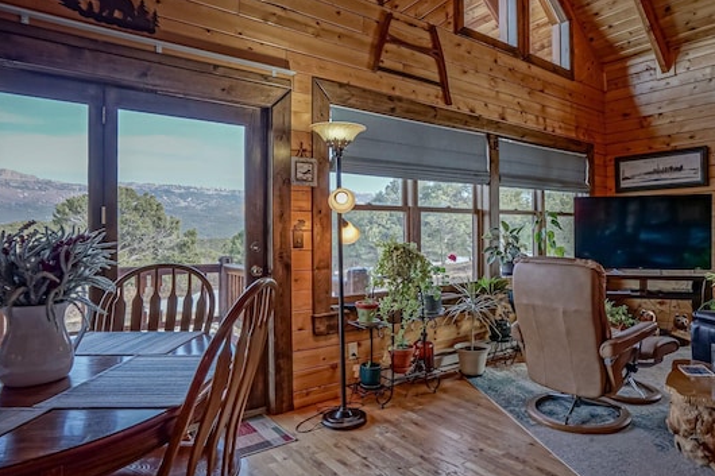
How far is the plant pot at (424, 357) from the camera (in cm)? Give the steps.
Opposite edges: (425, 340), (426, 370)
Real span ≈ 24.2 cm
Span in pixels = √((426 − 425)² + (370 − 340)²) = 30 px
Focal length ≈ 490 px
Distance from the camera = focal length × real span / span in pixels = 490 × 24.2 / 30 = 395.3 cm
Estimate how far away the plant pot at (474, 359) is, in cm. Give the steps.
Opposite edges: (455, 348), (489, 348)
Real span ≈ 28.6 cm
Span in pixels = 489 − 455 = 34 px
Distance from the camera = focal length × real span / span in pixels = 490 × 28.6 / 34 = 412.2 cm
